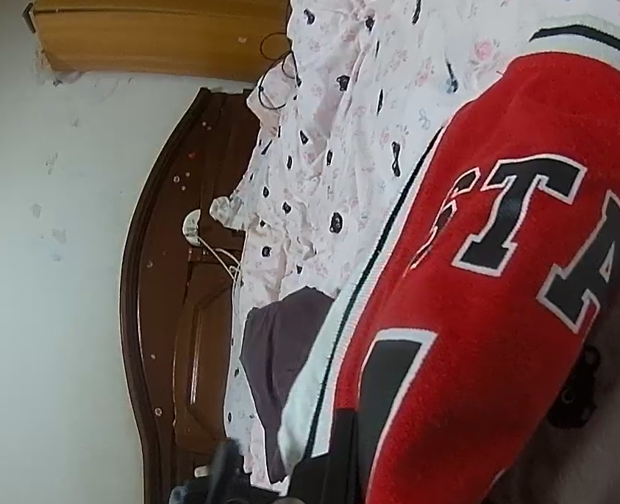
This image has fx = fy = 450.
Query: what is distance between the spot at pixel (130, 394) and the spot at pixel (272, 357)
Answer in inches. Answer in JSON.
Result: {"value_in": 52.3}
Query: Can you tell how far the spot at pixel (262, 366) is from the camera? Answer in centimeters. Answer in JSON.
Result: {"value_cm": 52.8}
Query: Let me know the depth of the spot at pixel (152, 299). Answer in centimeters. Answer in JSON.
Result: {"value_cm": 169.4}
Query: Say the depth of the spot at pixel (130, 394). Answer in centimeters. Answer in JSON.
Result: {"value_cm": 159.8}
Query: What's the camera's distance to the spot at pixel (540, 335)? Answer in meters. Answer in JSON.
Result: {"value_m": 0.071}
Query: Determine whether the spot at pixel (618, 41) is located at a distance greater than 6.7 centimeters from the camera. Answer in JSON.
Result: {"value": true}
